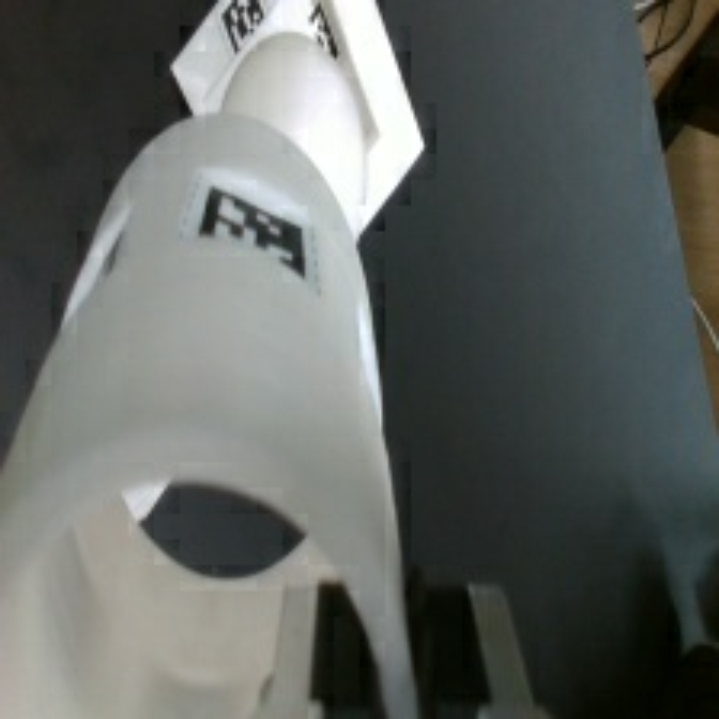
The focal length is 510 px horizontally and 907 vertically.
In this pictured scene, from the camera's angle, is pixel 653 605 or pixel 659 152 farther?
pixel 653 605

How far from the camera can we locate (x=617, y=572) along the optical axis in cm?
46.3

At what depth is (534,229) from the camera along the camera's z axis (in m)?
0.372

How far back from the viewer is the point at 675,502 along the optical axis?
0.458m

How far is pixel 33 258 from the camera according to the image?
1.007ft

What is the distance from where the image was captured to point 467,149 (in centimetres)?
34.8

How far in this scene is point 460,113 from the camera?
0.342 m

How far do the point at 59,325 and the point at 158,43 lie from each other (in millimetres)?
118

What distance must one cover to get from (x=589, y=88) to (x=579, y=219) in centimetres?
5.3

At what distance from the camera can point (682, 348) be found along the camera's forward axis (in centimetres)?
42.2

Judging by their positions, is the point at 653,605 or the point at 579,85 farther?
the point at 653,605

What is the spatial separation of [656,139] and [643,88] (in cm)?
2.6

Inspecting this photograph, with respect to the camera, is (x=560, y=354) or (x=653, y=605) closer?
(x=560, y=354)

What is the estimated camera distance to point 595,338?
0.403 m

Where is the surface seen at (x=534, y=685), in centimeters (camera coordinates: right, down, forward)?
(15.8, 17.3, 47.3)

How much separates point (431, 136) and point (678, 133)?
98.3 cm

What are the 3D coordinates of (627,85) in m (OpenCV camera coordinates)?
(0.186, -0.107, 0.361)

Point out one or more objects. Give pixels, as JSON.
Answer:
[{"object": "shade", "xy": [226, 386]}]
